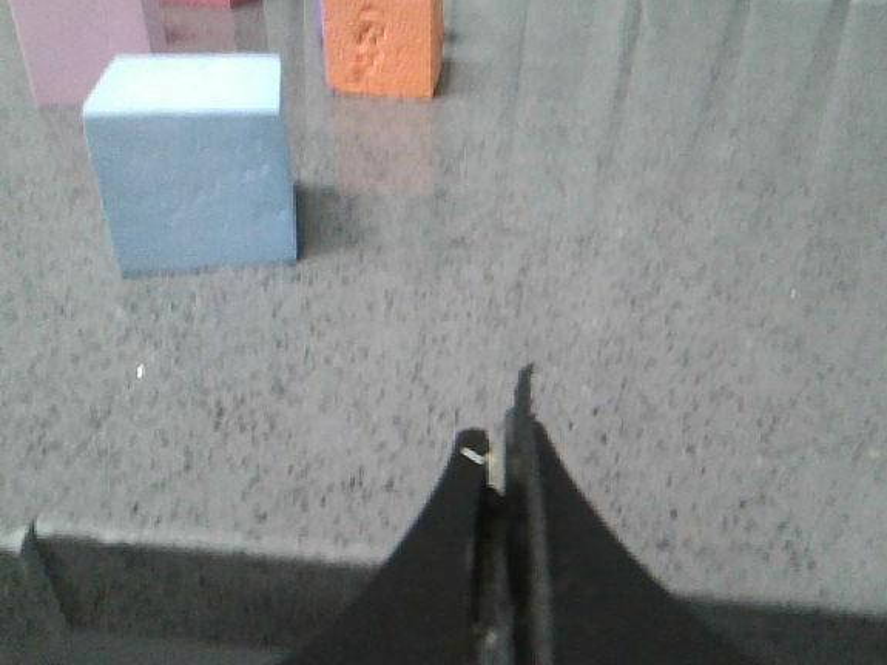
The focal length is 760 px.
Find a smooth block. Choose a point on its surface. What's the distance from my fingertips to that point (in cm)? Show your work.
Where the fingertips would meet: pixel (508, 485), depth ~ 11.7 cm
Smooth block: pixel (182, 128), depth ~ 24.9 cm
Ahead = object depth - fingertip depth = 24.9 - 11.7 = 13.2 cm
Right of the fingertips ~ -10.3 cm
Down from the fingertips ~ -8.0 cm
Distance = sqrt(ahead**2 + right**2 + down**2) = sqrt(13.2**2 + (-10.3)**2 + (-8.0)**2) = 18.6 cm
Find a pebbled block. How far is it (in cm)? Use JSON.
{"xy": [386, 31], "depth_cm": 41.3}
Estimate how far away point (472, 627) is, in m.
0.068
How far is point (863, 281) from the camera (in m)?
0.285
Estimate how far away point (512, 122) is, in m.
0.409
